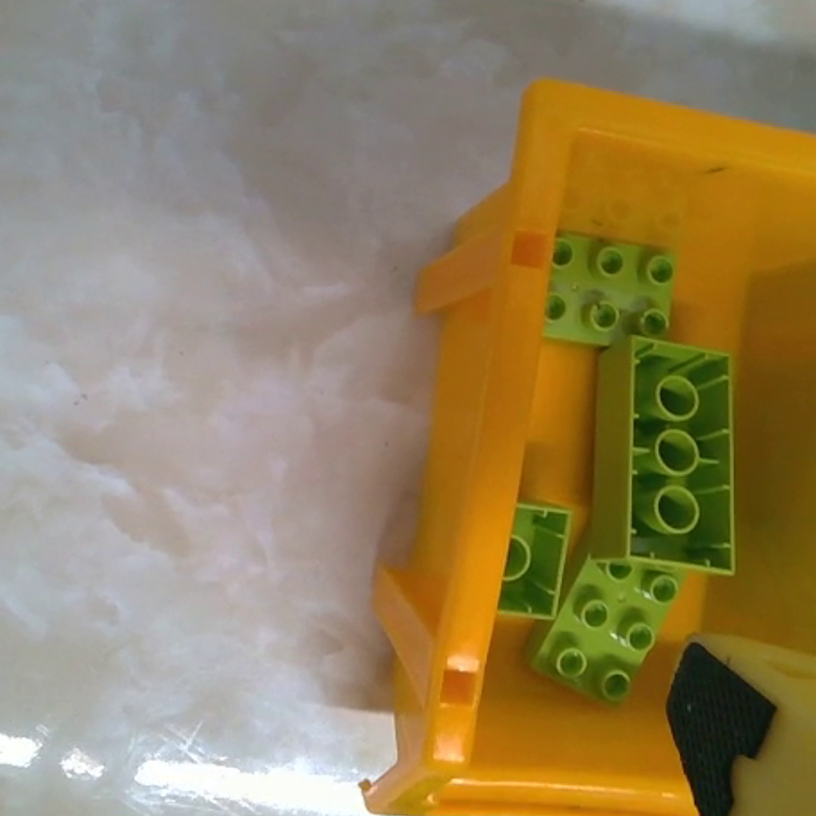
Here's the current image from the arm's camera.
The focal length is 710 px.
Q: What three-part shift, in the hand's frame, reaches the orange bin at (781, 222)?
A: Should be 11.4 centimetres to the right, 3.7 centimetres up and 10.8 centimetres forward.
